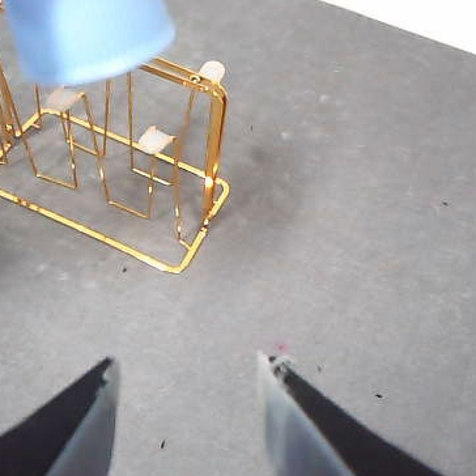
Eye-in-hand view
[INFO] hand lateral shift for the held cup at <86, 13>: 0.051 metres to the left
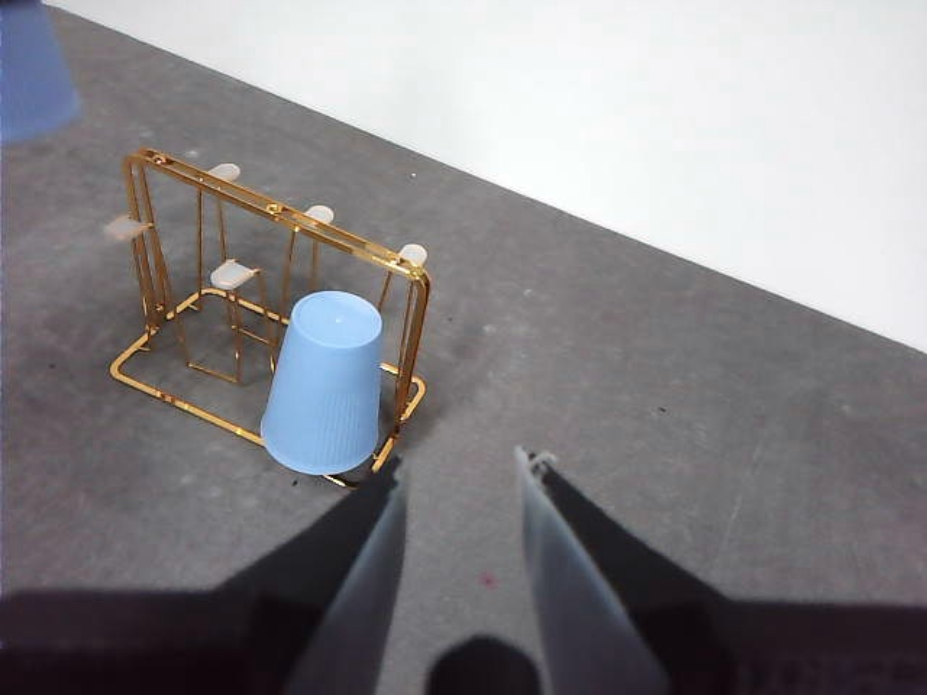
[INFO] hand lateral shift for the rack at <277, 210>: 0.128 metres to the left
